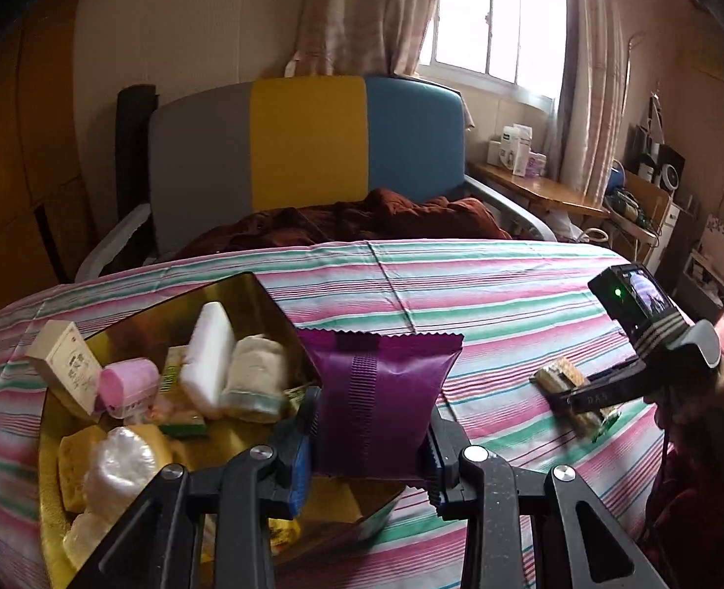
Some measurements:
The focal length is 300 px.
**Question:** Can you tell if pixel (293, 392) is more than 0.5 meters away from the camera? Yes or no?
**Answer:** No.

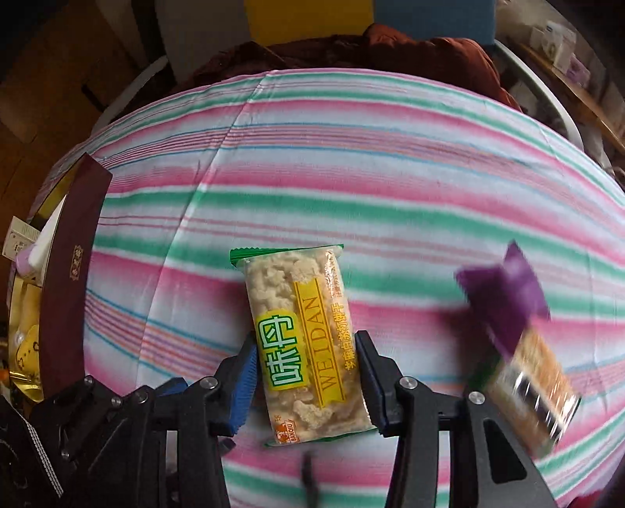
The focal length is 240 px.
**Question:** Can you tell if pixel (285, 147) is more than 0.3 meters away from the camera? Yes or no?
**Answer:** No.

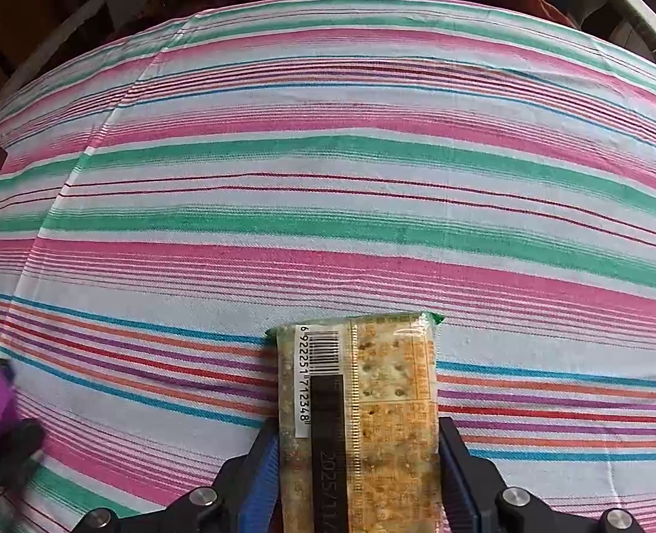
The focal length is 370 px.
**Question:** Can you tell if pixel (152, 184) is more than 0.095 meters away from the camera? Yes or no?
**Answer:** Yes.

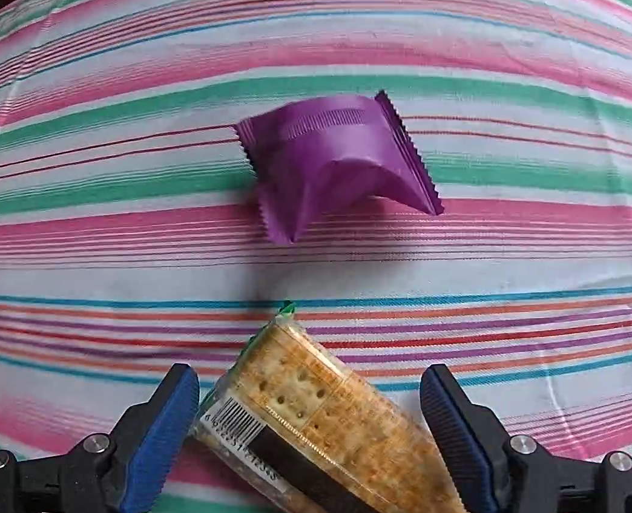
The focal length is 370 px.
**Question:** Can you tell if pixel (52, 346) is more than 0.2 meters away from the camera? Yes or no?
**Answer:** No.

